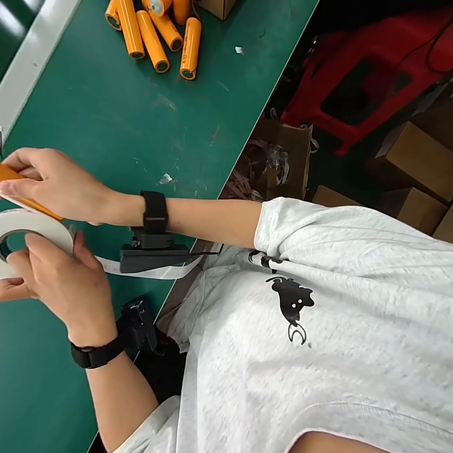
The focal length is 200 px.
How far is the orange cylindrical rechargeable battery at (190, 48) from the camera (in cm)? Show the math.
Opposite edges: (195, 17), (186, 79)
Physical span ~ 9.0 cm
Span in pixels = sqrt((195 - 186)**2 + (79 - 17)**2) = 63 px
Depth = focal length * physical span / span in pixels = 200 * 9.0 / 63 = 28.6 cm
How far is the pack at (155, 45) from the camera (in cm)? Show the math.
Opposite edges: (138, 10), (164, 72)
Physical span ~ 9.5 cm
Span in pixels = sqrt((164 - 138)**2 + (72 - 10)**2) = 67 px
Depth = focal length * physical span / span in pixels = 200 * 9.5 / 67 = 28.4 cm
